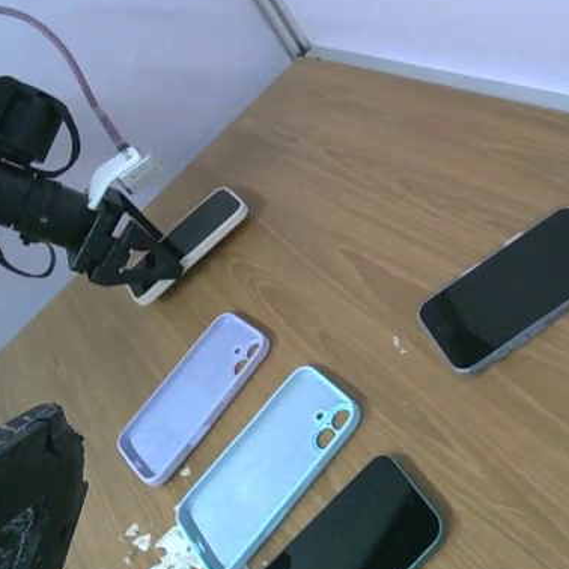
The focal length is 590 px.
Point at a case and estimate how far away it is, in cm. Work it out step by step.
Location: (229, 512)
Opposite edges: (198, 552), (332, 384)
Size in pixels = √((332 - 198)² + (552 - 384)²) = 215 px
Physical size ≈ 15.1 cm
Distance from the camera = focal length × physical size / size in pixels = 590 × 15.1 / 215 = 41.4 cm
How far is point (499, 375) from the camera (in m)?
0.404
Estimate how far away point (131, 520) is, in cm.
46.9
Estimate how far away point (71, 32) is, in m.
0.706
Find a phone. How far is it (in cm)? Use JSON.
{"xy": [551, 267], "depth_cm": 42.7}
